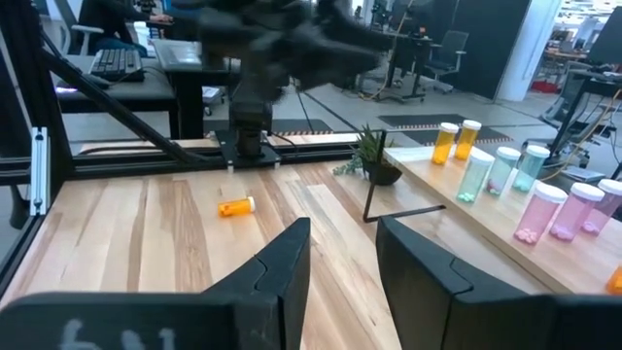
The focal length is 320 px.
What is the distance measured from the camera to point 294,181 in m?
0.701

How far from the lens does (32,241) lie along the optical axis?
1.499ft

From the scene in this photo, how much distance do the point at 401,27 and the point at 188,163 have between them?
4897mm

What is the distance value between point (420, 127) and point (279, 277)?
4.063 metres

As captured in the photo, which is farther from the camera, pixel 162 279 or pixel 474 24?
pixel 474 24

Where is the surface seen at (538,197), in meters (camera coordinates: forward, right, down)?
(0.313, 0.226, 0.021)

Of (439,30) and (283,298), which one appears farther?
(439,30)

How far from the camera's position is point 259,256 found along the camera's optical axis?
74 mm

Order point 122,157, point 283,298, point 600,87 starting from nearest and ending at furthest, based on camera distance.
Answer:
point 283,298 < point 122,157 < point 600,87

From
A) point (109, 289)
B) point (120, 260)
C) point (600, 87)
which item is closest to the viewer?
point (109, 289)

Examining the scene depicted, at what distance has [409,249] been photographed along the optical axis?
3.08 inches

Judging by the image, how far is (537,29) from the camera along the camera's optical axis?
4824 mm

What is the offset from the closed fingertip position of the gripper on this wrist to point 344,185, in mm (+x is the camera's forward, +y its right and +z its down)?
(604, 57, 1)

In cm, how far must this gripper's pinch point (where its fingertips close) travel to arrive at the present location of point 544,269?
29.2

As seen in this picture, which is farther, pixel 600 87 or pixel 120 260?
pixel 600 87

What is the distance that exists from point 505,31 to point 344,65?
595.8 centimetres

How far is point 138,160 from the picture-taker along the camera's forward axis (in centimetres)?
67.5

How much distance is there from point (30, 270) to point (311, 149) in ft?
1.964

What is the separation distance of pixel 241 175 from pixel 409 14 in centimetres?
493.6

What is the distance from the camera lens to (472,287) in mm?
60

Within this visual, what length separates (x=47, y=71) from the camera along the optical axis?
51.5 cm

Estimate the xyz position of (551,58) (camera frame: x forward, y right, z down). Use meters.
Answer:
(5.265, 4.020, -1.999)

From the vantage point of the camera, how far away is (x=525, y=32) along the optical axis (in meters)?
4.903

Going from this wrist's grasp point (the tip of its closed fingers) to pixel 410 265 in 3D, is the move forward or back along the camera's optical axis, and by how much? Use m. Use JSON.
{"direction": "back", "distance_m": 0.033}

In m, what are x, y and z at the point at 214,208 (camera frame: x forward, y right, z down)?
(0.579, -0.185, 0.059)

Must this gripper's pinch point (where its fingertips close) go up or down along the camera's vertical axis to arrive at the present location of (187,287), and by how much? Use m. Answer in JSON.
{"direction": "down", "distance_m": 0.128}

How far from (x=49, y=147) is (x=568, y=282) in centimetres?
76.3
